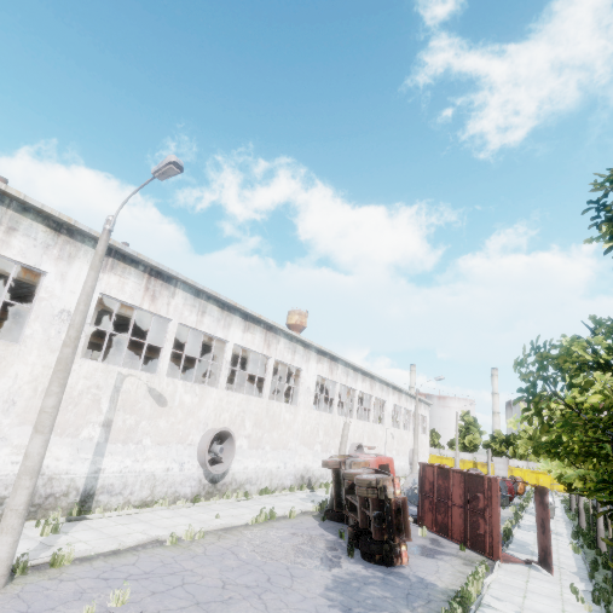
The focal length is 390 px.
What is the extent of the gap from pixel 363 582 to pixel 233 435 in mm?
10308

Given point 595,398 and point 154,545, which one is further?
point 154,545

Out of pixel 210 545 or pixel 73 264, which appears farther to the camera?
pixel 73 264

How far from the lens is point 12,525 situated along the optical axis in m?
8.38

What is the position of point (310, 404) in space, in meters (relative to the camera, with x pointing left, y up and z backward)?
(-0.21, -7.18, -28.52)

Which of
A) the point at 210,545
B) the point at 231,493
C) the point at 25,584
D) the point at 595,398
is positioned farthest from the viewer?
the point at 231,493

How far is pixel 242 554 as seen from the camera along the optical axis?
41.1 ft

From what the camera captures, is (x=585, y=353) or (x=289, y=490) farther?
(x=289, y=490)

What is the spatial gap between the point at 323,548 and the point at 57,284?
1363 cm

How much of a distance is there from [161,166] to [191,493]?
50.6 ft

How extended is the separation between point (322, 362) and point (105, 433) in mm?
17835

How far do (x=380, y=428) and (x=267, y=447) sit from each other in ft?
64.6

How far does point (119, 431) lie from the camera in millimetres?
15518

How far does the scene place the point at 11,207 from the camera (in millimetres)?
12495

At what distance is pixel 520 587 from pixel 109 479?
15.2 metres

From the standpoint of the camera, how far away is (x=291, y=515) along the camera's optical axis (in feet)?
60.2

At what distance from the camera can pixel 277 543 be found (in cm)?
1421

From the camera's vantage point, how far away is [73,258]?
14.2 m

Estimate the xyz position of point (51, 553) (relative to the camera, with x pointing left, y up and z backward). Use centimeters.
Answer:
(688, -663, -1038)

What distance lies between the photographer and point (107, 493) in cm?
1499

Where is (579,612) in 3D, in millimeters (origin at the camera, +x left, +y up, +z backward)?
(-8099, -9098, -11931)

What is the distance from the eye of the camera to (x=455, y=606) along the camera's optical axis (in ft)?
32.0

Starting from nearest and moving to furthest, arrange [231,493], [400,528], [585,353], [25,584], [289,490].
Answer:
[25,584]
[400,528]
[585,353]
[231,493]
[289,490]
